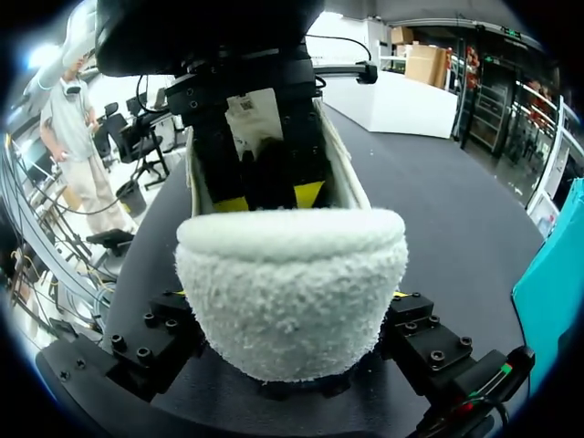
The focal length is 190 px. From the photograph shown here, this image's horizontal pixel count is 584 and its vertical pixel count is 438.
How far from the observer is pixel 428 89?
1.003 ft

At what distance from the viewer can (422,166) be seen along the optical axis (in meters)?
0.271

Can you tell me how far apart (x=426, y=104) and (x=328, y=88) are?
34.6 centimetres

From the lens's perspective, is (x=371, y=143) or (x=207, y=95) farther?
(x=371, y=143)

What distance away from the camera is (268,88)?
0.081 meters

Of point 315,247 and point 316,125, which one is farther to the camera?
point 316,125

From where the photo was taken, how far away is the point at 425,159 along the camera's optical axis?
11.59 inches

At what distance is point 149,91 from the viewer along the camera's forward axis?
2206 millimetres

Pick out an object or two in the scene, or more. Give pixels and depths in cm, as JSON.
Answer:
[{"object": "shoe", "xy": [289, 301], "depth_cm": 4.3}]

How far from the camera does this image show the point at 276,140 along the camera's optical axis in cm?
11.5

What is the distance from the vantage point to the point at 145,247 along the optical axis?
166 mm

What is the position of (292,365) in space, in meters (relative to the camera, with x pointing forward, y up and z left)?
(0.048, -0.048, 0.000)

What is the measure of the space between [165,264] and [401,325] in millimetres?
190

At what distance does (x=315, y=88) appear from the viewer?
0.085 m

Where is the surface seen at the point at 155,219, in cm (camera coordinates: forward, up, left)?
(19.8, -0.5, 17.3)

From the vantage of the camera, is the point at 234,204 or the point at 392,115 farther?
the point at 392,115

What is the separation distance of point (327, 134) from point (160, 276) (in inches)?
7.12
